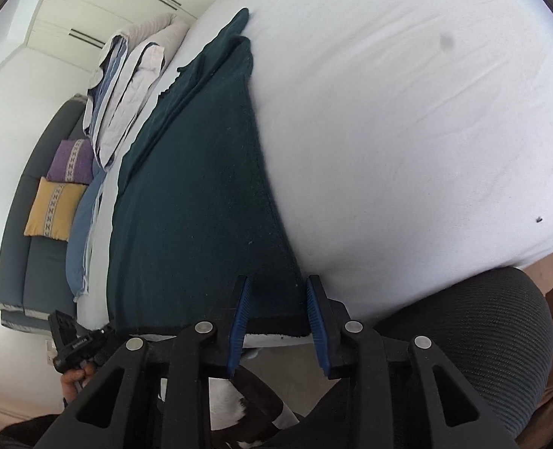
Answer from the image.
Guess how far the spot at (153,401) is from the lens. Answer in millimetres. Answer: 50 millimetres.
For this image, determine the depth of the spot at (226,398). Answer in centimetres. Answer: 15.9 centimetres.
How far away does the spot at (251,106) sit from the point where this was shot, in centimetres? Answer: 20.3 centimetres.
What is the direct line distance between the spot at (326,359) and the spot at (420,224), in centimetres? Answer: 7.2 centimetres.
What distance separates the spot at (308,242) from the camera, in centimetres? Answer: 13.0 centimetres.
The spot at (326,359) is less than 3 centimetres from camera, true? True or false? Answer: False.
